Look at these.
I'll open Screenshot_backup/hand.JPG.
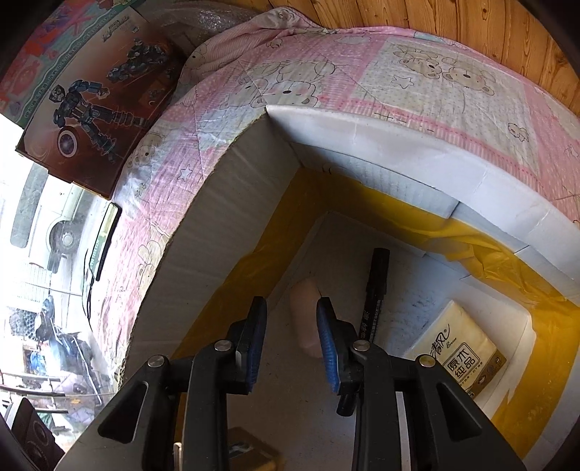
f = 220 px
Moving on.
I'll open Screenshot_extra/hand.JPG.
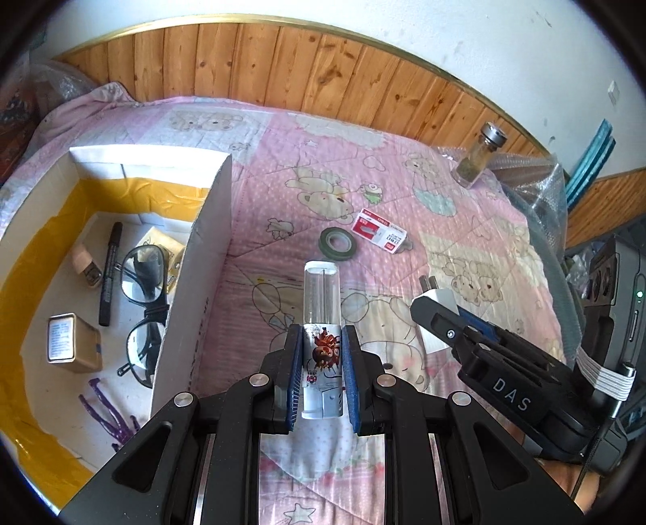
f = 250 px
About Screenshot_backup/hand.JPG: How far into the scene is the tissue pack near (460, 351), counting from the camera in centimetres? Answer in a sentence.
Seen from the camera, the tissue pack near (460, 351) lies at a depth of 10 cm.

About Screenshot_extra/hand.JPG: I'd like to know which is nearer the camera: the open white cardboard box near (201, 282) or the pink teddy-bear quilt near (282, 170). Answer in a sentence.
Between the open white cardboard box near (201, 282) and the pink teddy-bear quilt near (282, 170), the lens is nearest to the open white cardboard box.

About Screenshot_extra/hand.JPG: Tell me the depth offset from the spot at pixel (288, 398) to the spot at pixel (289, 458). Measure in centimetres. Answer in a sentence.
Behind the spot at pixel (288, 398), at a greater camera distance, sits the spot at pixel (289, 458), by 10 cm.

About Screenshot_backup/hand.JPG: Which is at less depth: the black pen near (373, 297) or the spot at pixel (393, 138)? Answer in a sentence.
Of the black pen near (373, 297) and the spot at pixel (393, 138), the one in front from the camera's view is the spot at pixel (393, 138).

